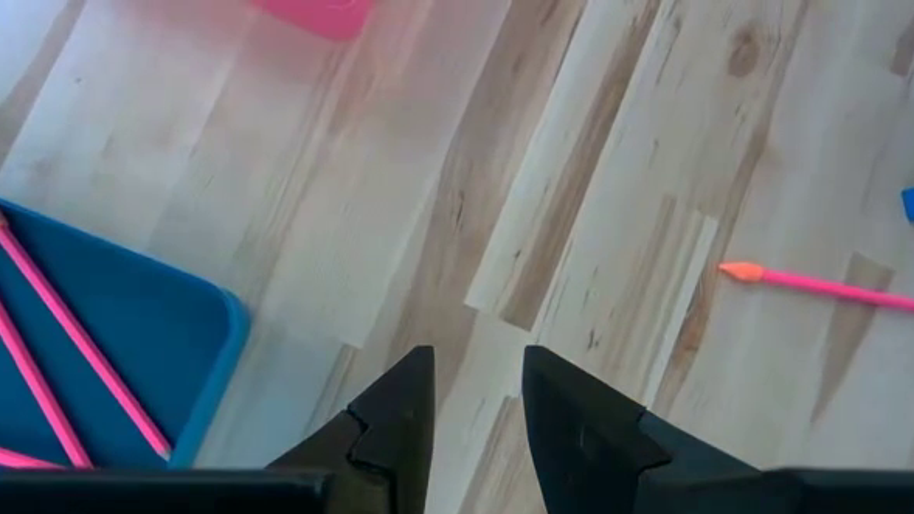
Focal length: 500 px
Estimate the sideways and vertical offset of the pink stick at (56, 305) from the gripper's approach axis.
left 8.7 in and down 1.9 in
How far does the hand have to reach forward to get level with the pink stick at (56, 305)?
6.0 in
